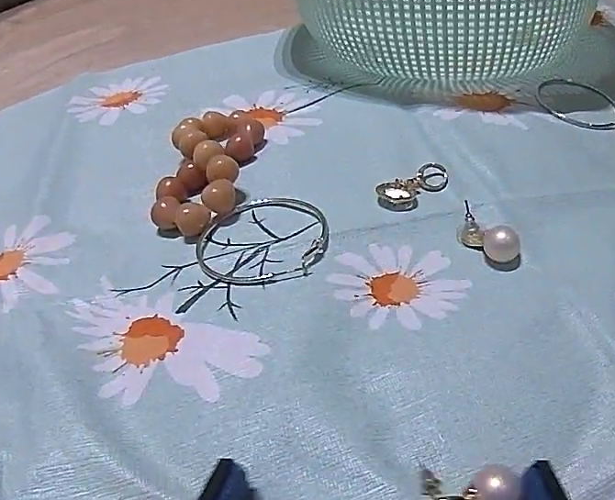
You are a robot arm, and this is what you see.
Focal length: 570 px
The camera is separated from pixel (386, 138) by 23 cm.
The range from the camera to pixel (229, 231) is 20 cm.
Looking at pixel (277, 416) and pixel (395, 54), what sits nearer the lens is pixel (277, 416).
